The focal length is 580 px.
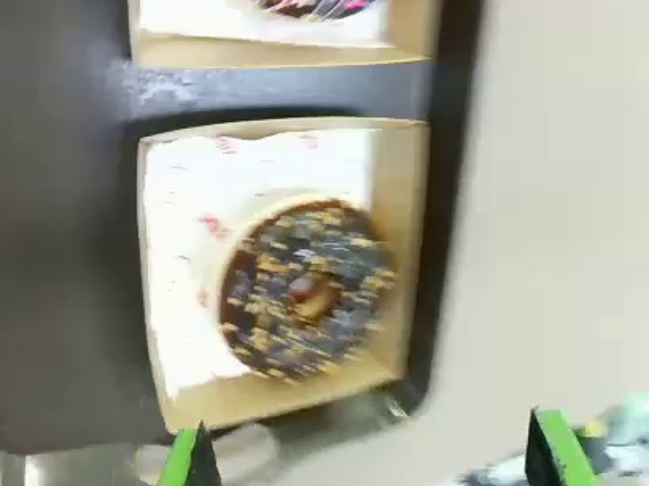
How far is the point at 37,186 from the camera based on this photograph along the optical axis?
0.239m

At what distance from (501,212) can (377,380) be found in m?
0.139

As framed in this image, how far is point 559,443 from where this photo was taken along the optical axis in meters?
0.110

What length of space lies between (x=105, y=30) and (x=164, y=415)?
19.7 cm

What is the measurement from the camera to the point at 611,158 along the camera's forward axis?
1.348 feet

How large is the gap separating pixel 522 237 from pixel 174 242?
0.242 metres

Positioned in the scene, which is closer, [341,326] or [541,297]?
[341,326]

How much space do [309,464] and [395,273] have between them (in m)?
0.147

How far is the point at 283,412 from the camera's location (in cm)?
33.7

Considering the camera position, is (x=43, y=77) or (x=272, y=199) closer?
(x=43, y=77)

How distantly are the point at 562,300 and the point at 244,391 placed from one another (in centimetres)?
27.0

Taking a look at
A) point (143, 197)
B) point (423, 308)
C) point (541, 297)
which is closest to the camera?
point (143, 197)

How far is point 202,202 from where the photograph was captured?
0.273 meters

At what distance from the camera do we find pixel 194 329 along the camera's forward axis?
292 mm

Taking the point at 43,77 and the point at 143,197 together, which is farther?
the point at 143,197

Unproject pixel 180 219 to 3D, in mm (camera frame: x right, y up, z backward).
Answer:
(-69, 11, -271)

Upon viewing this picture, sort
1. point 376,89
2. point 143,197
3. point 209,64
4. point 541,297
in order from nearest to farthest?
1. point 209,64
2. point 143,197
3. point 376,89
4. point 541,297

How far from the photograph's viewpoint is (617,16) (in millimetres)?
365

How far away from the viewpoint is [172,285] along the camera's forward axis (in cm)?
28.0

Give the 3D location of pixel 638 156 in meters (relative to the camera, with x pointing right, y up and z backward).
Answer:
(0.259, 0.073, -0.426)

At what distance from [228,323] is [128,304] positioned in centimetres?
5.2

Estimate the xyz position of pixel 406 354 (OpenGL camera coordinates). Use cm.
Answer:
(5.1, -7.1, -35.8)

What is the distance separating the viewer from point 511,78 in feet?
1.118
